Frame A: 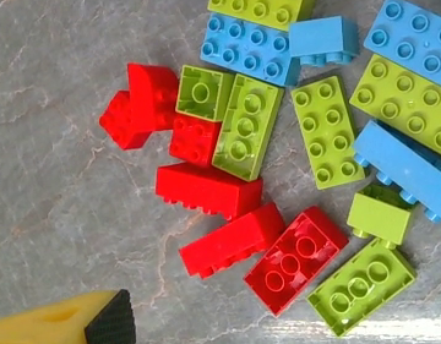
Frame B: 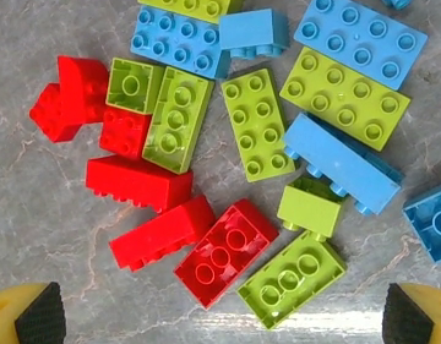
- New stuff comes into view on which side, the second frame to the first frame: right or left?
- Left.
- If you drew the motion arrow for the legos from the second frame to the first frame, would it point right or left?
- Right.
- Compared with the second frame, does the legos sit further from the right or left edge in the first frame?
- Left.
